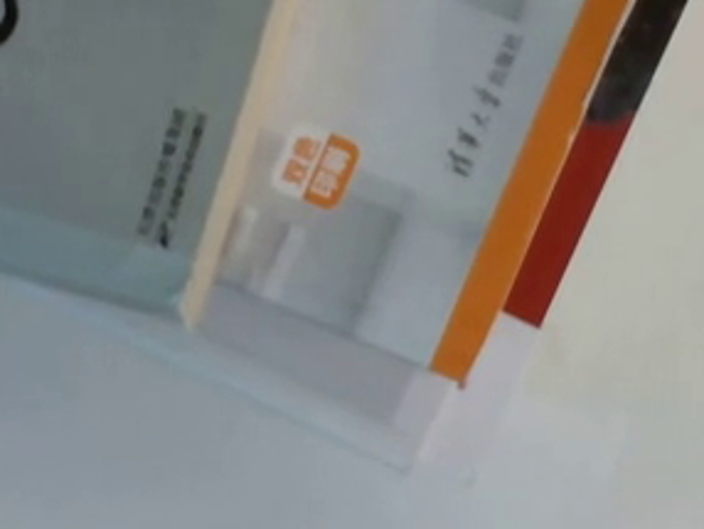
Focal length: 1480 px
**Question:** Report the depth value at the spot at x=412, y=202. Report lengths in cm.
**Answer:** 28.5 cm.

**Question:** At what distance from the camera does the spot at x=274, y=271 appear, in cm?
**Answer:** 28.5 cm.

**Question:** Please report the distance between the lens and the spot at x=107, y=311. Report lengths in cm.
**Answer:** 28.6 cm.

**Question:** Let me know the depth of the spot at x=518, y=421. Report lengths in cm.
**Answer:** 35.2 cm.

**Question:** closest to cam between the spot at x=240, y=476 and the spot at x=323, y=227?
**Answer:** The spot at x=323, y=227.

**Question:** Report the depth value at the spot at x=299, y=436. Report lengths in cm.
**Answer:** 35.2 cm.

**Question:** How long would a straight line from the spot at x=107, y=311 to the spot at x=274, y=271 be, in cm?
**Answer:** 3.3 cm.

